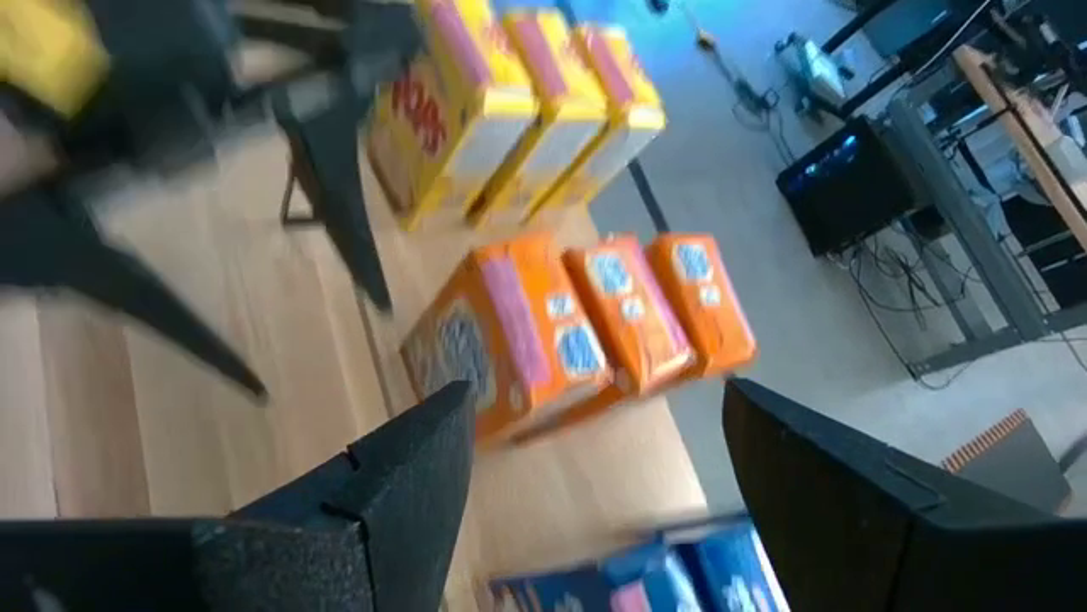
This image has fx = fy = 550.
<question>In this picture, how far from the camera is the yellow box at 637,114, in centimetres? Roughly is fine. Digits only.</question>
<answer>32</answer>
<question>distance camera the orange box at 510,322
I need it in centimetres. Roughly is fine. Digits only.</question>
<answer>22</answer>
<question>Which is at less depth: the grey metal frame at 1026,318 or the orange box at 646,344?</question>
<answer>orange box</answer>
